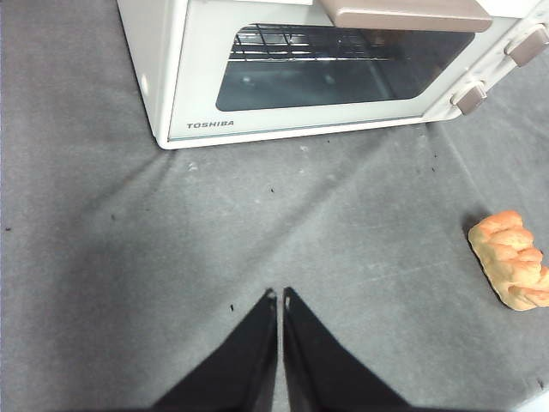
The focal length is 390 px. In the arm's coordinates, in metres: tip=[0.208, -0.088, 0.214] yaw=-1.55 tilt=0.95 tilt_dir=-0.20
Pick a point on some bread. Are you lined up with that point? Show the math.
Bread: pixel (514, 260)
Going straight down, the gripper lands at: (204, 375)
Gap right in the picture ≈ 0.298 m
Gap up in the picture ≈ 0.117 m
Picture right, in the arm's axes = (cos(yaw), sin(yaw)) = (cos(-1.55), sin(-1.55)) = (0.021, -1.000)
Picture up, in the arm's axes = (-sin(yaw), cos(yaw)) = (1.000, 0.021)
Move = gap right · picture right + gap up · picture up = 0.298 · (0.021, -1.000) + 0.117 · (1.000, 0.021) = (0.123, -0.296) m
Goal = tip + move = (0.208, -0.088) + (0.123, -0.296) = (0.331, -0.384) m
Distance to move = √(0.123² + (-0.296)²) = 0.321 m
Lined up (within 0.02 m)? 0.321 ≥ 0.02, so no
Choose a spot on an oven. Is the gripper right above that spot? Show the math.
Oven: pixel (326, 69)
Going straight down, the gripper lands at: (204, 375)
Gap right in the picture ≈ 0.103 m
Gap up in the picture ≈ 0.329 m
Picture right, in the arm's axes = (cos(yaw), sin(yaw)) = (cos(-1.55), sin(-1.55)) = (0.021, -1.000)
Picture up, in the arm's axes = (-sin(yaw), cos(yaw)) = (1.000, 0.021)
Move = gap right · picture right + gap up · picture up = 0.103 · (0.021, -1.000) + 0.329 · (1.000, 0.021) = (0.331, -0.096) m
Goal = tip + move = (0.208, -0.088) + (0.331, -0.096) = (0.539, -0.184) m
Distance to move = √(0.331² + (-0.096)²) = 0.345 m
Lined up (within 0.02 m)? 0.345 ≥ 0.02, so no
